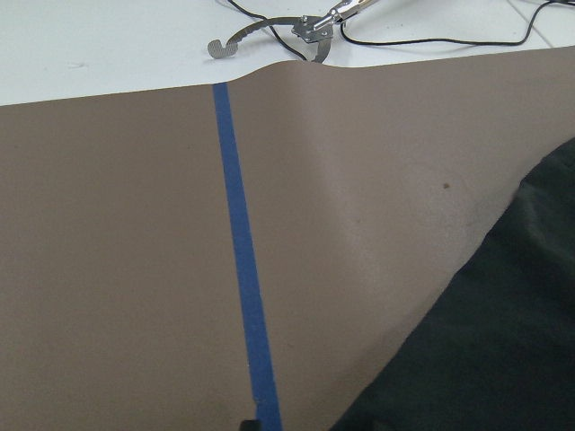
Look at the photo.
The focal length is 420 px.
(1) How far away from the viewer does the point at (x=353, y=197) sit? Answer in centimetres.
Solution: 23.7 centimeters.
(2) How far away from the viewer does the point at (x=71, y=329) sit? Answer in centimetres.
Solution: 19.1 centimeters.
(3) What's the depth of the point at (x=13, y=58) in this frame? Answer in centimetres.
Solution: 48.0 centimeters.
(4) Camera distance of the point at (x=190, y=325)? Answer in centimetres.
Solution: 19.3 centimeters.
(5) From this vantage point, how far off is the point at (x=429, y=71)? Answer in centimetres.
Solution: 30.6 centimeters.
